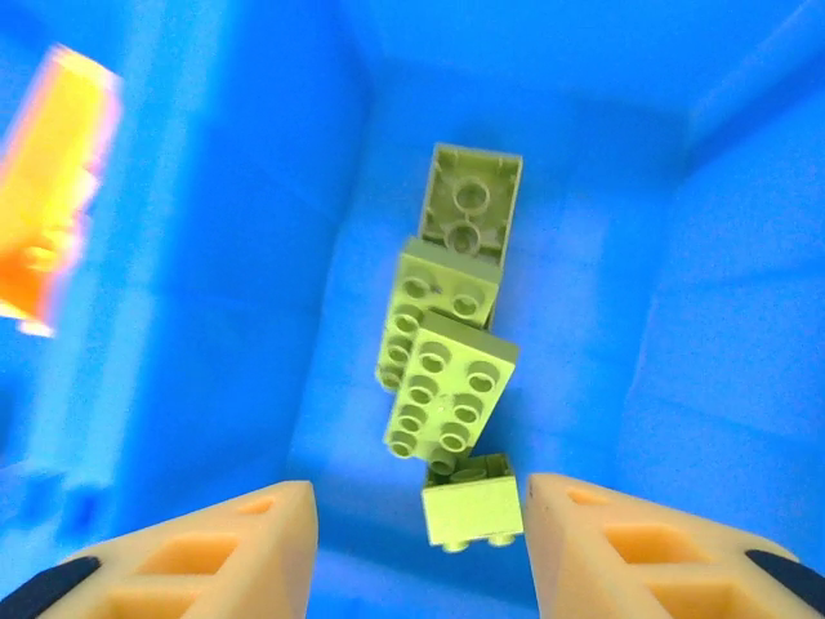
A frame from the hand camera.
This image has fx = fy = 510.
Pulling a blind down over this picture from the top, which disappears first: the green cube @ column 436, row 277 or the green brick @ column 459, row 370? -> the green cube
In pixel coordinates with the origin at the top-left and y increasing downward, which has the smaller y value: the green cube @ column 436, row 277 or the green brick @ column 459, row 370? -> the green cube
